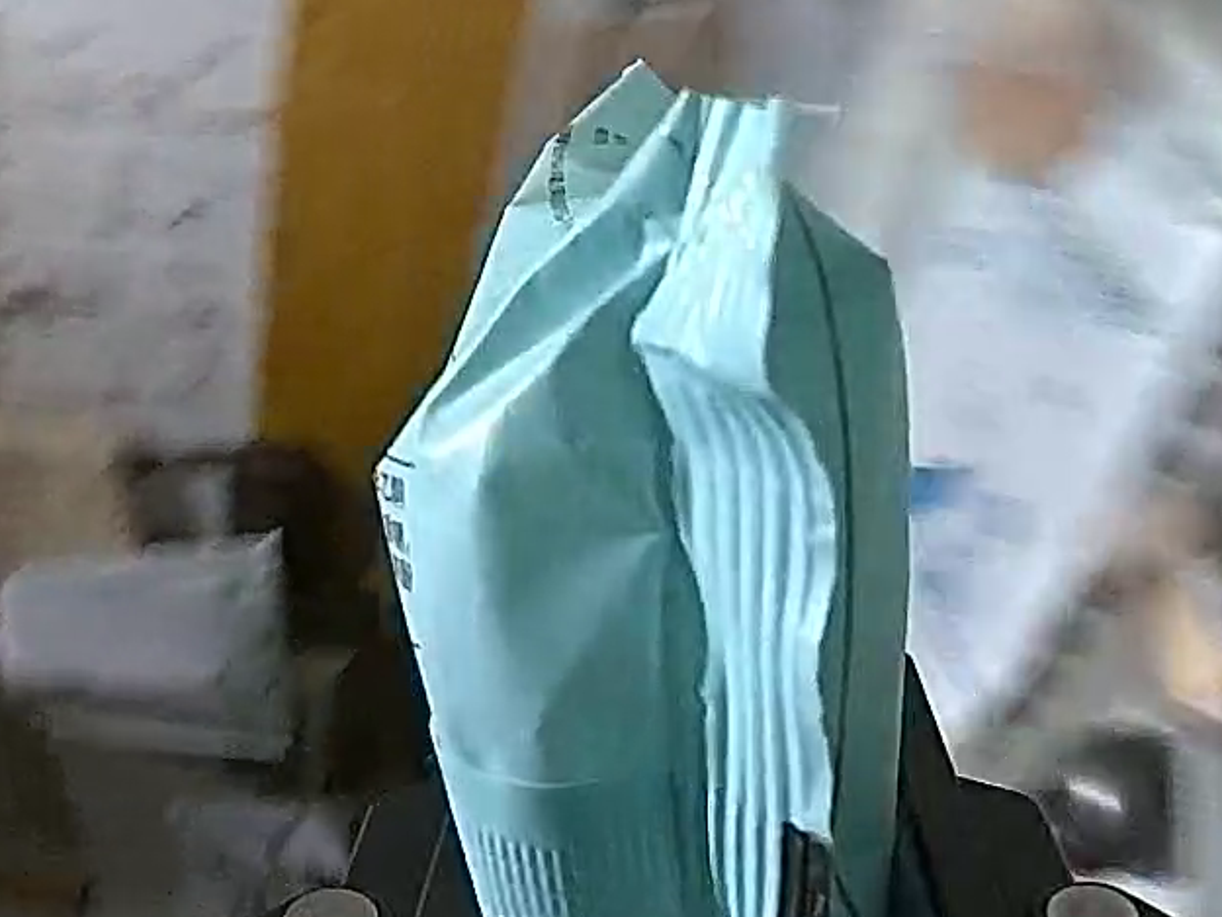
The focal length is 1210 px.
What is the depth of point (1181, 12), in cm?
41.6
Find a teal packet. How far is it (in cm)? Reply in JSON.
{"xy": [644, 499], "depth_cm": 7.1}
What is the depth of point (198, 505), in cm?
152.1
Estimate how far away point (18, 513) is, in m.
1.398
